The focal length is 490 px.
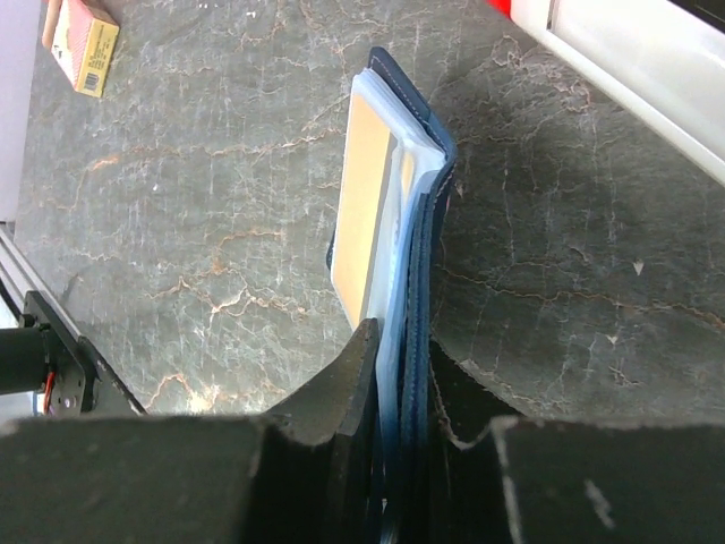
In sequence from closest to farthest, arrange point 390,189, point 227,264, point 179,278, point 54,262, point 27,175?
point 390,189 < point 227,264 < point 179,278 < point 54,262 < point 27,175

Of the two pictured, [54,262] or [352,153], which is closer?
[352,153]

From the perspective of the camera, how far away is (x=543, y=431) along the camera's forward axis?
0.033 meters

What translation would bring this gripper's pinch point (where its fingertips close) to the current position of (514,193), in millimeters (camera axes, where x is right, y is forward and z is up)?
(45, 25, 46)

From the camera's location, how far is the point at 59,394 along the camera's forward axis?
0.478 meters

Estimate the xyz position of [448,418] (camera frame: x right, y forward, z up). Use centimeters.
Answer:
(1.3, 7.5, -2.3)

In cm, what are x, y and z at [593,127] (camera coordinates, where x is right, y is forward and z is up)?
(7.6, 15.5, 4.8)

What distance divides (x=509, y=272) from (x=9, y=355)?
48.1 centimetres

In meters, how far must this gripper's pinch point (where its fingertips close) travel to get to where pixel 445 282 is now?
0.053

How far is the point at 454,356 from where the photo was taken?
0.191 m

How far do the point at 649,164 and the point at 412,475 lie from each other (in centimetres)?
11.9

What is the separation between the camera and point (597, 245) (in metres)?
0.154

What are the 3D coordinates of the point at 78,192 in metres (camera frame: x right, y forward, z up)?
(-0.272, 0.492, 0.077)

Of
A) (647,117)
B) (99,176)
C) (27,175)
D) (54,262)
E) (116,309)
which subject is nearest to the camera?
(647,117)

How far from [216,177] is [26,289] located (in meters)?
0.415

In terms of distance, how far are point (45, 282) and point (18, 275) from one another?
93 mm

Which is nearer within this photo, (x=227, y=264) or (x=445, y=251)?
(x=445, y=251)

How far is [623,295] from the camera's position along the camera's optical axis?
0.485 ft

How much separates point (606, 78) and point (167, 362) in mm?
330

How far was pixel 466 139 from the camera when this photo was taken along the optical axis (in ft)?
0.621

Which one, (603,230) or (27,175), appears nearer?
(603,230)

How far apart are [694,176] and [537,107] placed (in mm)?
57

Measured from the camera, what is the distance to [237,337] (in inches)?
11.67

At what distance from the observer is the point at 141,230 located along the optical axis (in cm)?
39.2

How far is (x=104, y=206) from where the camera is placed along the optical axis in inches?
17.45

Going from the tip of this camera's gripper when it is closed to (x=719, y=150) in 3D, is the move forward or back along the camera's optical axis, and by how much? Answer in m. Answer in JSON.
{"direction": "back", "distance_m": 0.046}

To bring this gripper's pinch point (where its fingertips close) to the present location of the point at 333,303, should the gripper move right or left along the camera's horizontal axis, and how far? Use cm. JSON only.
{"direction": "left", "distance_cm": 2.4}
